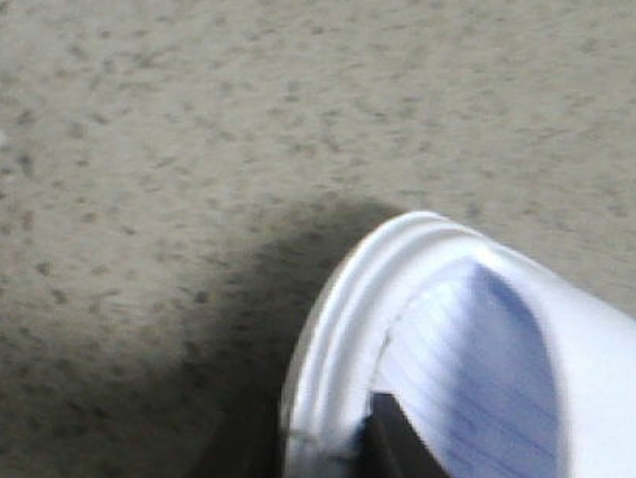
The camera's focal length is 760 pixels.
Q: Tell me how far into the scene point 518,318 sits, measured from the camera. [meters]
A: 0.149 meters
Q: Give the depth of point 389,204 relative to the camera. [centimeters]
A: 17.7 centimeters
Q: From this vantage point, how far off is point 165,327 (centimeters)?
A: 13.7 centimeters
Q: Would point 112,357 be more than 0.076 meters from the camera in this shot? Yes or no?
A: yes
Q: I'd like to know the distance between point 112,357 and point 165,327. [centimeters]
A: 1.1 centimeters
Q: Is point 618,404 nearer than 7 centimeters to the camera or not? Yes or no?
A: no
